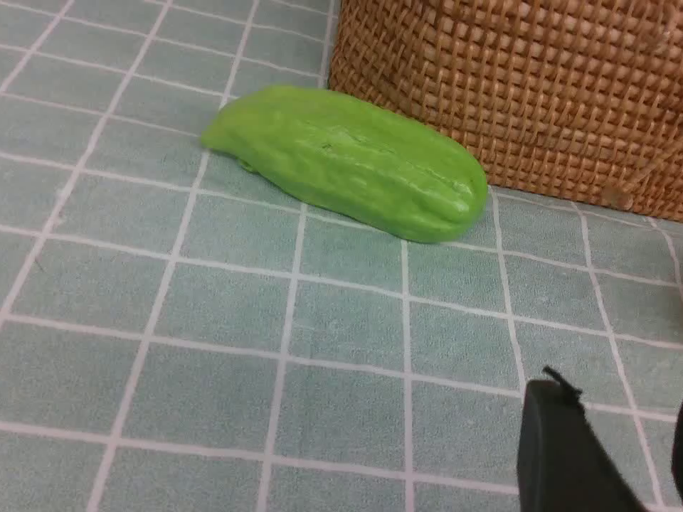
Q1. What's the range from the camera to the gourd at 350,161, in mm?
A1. 280

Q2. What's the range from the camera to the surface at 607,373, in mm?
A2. 282

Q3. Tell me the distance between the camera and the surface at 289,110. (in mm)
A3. 292

